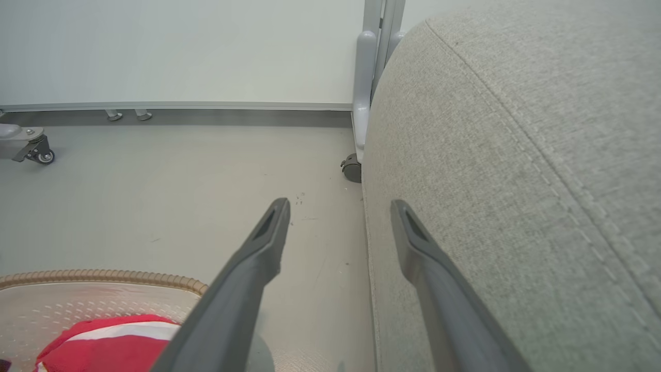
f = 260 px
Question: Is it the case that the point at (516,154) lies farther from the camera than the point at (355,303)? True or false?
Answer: false

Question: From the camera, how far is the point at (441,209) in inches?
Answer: Around 5.4 inches.

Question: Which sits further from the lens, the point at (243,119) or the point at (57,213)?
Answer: The point at (243,119).

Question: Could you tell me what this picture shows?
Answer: Two dark gripper fingers reach over a pale grey floor, with a grey fabric-covered piece of furniture on the right, a basket holding something red and white at the lower left, and white panels on casters in the background.

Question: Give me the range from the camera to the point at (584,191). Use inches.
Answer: Roughly 3.5 inches.

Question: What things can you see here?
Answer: Gripper fingers, grey upholstered furniture, a basket, a red and white item, white panels, caster wheels, floor

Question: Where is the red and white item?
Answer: In the basket

